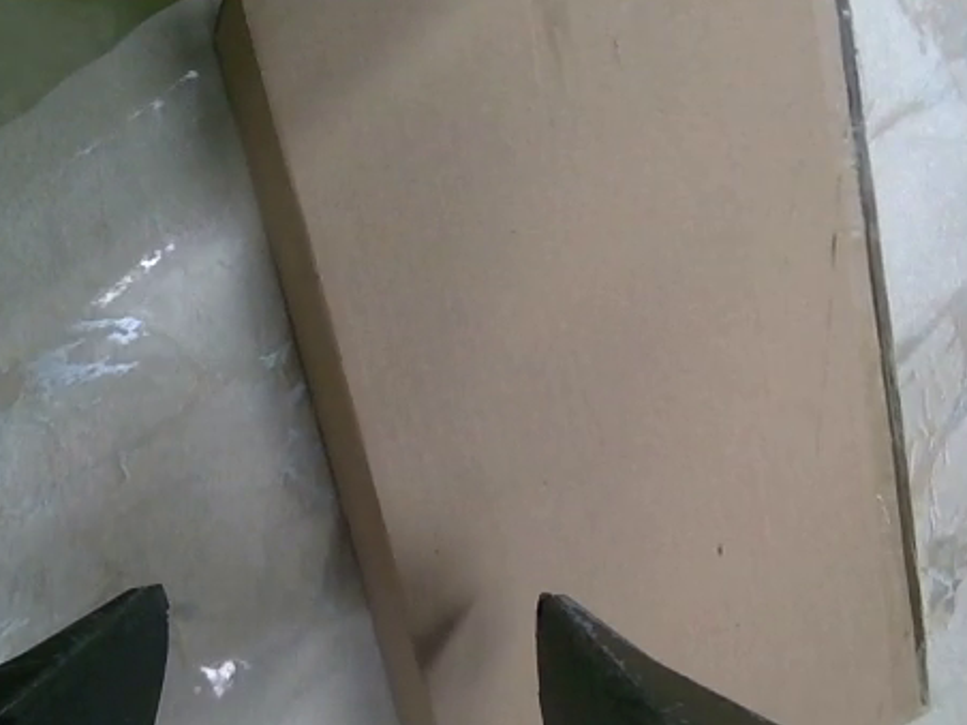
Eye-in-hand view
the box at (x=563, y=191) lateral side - Right.
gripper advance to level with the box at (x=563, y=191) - 0.070 meters.
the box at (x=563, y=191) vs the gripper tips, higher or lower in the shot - Higher.
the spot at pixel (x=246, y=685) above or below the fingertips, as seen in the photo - Below.
